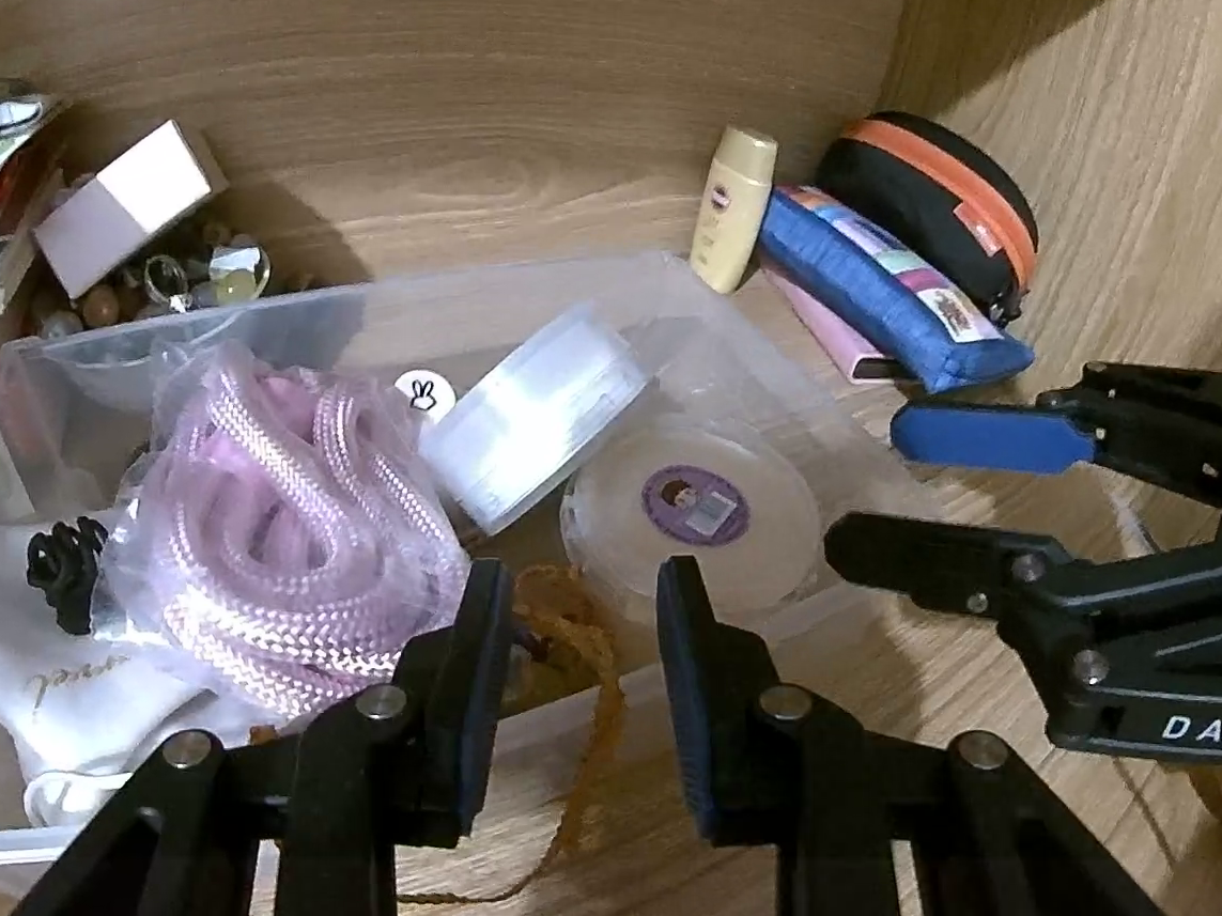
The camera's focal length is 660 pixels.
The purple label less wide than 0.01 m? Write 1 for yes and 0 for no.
0
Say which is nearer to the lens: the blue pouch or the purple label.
purple label
